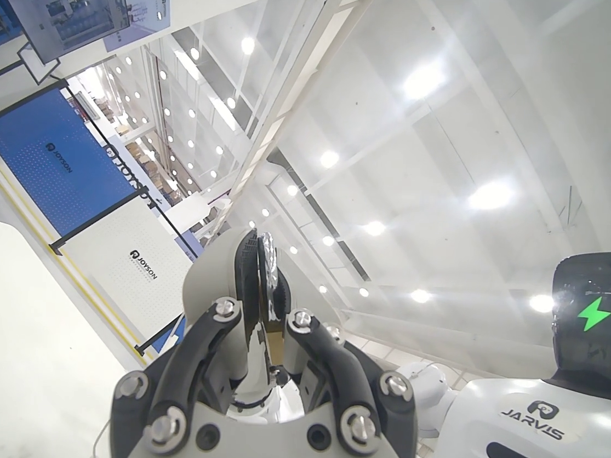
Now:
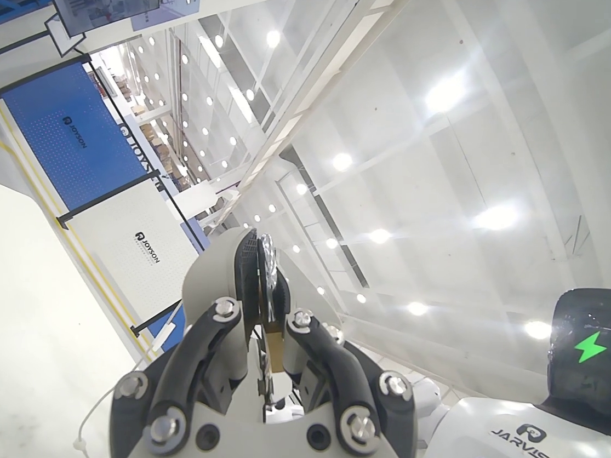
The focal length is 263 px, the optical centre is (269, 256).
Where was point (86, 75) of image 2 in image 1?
[65, 101]
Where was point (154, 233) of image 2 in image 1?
[149, 250]
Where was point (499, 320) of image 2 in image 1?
[503, 299]
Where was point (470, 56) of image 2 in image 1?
[444, 42]
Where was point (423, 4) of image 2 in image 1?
out of view
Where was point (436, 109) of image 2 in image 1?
[415, 96]
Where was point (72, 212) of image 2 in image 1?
[64, 237]
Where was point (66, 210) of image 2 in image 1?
[57, 236]
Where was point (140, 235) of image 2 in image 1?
[135, 253]
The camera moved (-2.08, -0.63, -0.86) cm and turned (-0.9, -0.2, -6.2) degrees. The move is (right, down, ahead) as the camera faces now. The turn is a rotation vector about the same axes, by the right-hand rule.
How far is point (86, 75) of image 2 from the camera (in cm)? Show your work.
In image 1: (65, 101)
Lens distortion: too large to triangulate
Depth ≈ 214.9 cm
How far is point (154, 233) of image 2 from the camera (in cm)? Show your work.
In image 1: (149, 250)
Lens distortion: small
Corrected for the turn = (149, 250) rotated by (0.9, 0.2, 6.2) degrees = (152, 233)
Disparity in x = 152 − 154 = -2 px, too small to triangulate
Depth ≈ 226.8 cm
